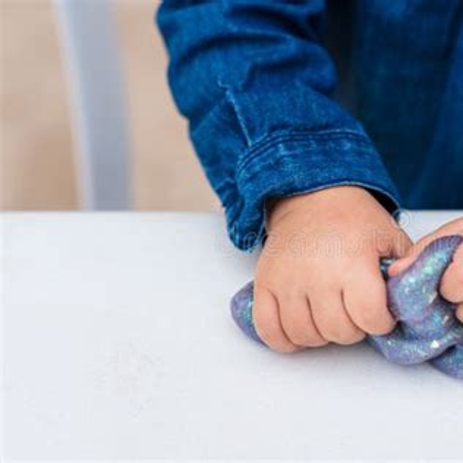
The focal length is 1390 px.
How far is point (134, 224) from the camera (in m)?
0.693
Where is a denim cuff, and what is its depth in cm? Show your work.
Position in the image: (299, 176)
Endpoints: (221, 201), (377, 153)
Apparent span = sqrt((377 - 221)**2 + (201 - 153)**2) = 163 px
True span ~ 7.7 cm
Depth = focal length * true span / apparent span = 1390 * 7.7 / 163 = 65.7 cm
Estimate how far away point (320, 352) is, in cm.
62.0
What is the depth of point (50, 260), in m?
0.672
